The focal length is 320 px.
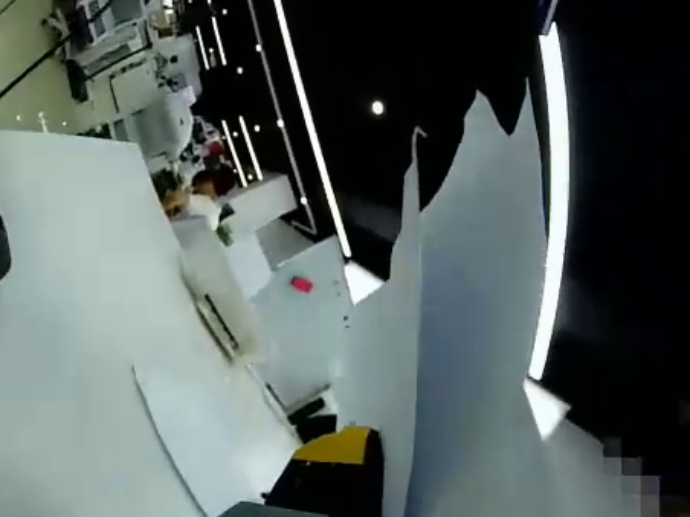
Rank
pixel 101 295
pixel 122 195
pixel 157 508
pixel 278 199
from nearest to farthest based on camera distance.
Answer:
pixel 157 508 → pixel 101 295 → pixel 122 195 → pixel 278 199

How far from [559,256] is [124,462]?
2303 mm

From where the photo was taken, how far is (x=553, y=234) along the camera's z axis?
5.854ft

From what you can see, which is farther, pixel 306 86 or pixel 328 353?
pixel 306 86

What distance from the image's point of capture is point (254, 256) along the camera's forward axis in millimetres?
1250

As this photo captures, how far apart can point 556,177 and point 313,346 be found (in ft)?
5.621

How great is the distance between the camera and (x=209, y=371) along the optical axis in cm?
59.6

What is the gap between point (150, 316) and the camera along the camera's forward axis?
0.409m

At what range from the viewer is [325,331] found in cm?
167.4

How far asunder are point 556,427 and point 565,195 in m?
2.119

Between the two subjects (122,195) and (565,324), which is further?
(565,324)

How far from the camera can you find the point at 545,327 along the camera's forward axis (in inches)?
85.27

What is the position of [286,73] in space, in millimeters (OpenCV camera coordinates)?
(-962, -2892, 4414)

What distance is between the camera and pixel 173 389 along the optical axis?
34.5 centimetres

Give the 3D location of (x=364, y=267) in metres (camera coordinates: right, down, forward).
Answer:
(0.305, 0.145, 5.146)

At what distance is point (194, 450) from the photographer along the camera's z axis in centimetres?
28.9

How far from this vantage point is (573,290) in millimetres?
2122

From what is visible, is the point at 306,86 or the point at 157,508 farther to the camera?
the point at 306,86

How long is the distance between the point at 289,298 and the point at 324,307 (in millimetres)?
217

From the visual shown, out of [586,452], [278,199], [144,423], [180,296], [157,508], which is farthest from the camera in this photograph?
[278,199]

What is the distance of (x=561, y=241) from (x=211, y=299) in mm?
2000

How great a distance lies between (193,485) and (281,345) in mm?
1352

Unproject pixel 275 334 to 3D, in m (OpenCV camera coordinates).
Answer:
(-0.338, 0.363, 1.505)
